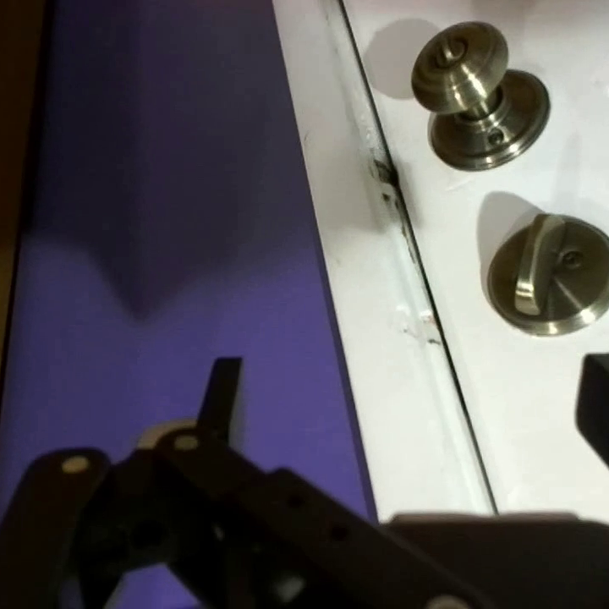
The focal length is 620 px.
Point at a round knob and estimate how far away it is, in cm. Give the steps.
Location: (458, 70)
Edges: (414, 68), (506, 68)
Size in pixels = 506 - 414 = 92 px
Physical size ≈ 4.7 cm
Distance from the camera = focal length · physical size / size in pixels = 620 · 4.7 / 92 = 31.7 cm
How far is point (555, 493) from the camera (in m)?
0.28
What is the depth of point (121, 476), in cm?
11.3
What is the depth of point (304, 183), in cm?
43.7
